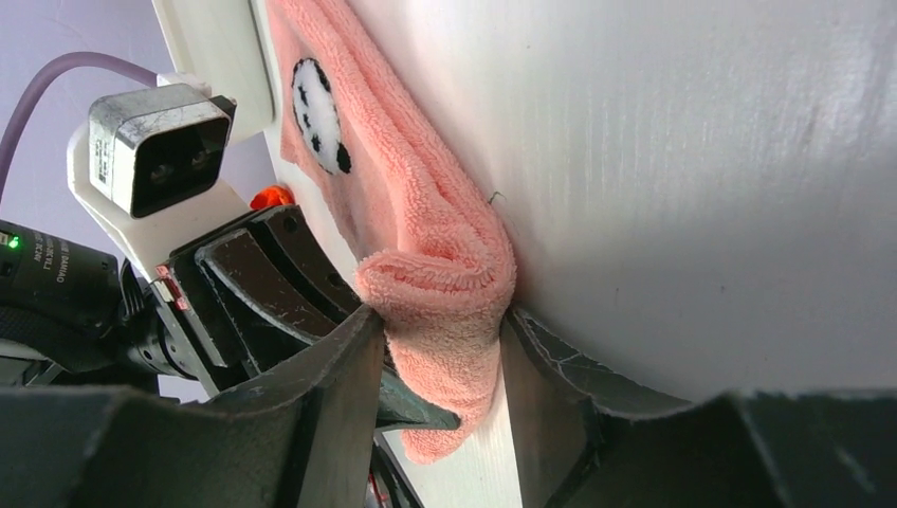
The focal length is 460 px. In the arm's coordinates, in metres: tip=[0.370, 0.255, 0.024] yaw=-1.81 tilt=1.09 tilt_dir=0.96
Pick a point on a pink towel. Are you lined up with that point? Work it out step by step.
Pink towel: at (443, 265)
Spot straight below the gripper: (491, 289)
Error right in the image ≈ 0.005 m, ignoring height (the point only appears left of the landing spot because of the viewpoint)
Error up in the image ≈ 0.020 m
Image right, in the arm's axes = (cos(yaw), sin(yaw)) = (cos(-1.81), sin(-1.81)) = (-0.237, -0.972)
Image up, in the arm's axes = (-sin(yaw), cos(yaw)) = (0.972, -0.237)
Move = error right × image right + error up × image up = 0.005 × (-0.237, -0.972) + 0.020 × (0.972, -0.237) = (0.018, -0.010) m
Goal = tip + move = (0.370, 0.255) + (0.018, -0.010) = (0.388, 0.245) m
Length of the move = √(0.018² + (-0.010)²) = 0.021 m
Lined up (within 0.02 m)? 0.021 ≥ 0.02, so no
